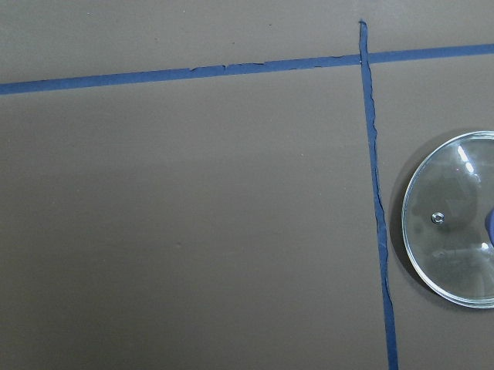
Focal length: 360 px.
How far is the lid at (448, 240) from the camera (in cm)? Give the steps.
Actual size ≈ 15.2 cm
Edges: (448, 141), (448, 298)
Apparent size = 298 - 141 = 157 px
Distance = focal length * actual size / apparent size = 360 * 15.2 / 157 = 34.9 cm
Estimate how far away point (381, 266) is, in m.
0.348
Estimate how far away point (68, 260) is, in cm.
33.1
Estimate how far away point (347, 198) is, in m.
0.346
